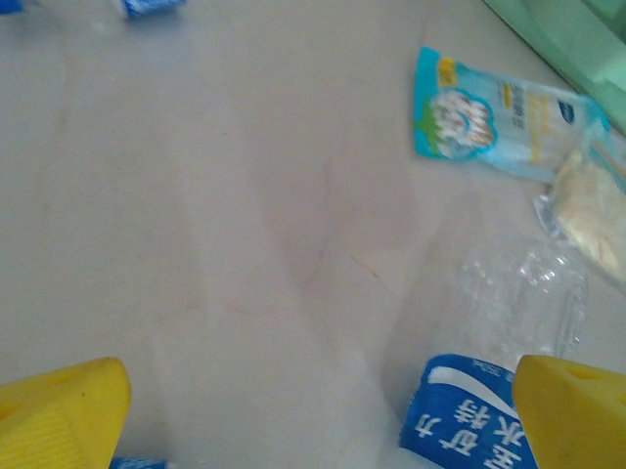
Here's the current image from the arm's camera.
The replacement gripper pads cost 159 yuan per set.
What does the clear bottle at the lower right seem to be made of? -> Transparent plastic
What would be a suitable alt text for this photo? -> Two yellow gripper fingers above a pale surface with packaged items and a plastic bottle along the right side.
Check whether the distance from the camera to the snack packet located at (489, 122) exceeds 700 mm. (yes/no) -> No.
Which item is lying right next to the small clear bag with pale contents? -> A light blue packet is lying right next to the small clear bag.
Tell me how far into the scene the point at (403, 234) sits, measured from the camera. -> It's about 246 mm away.
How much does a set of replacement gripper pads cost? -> 159 yuan
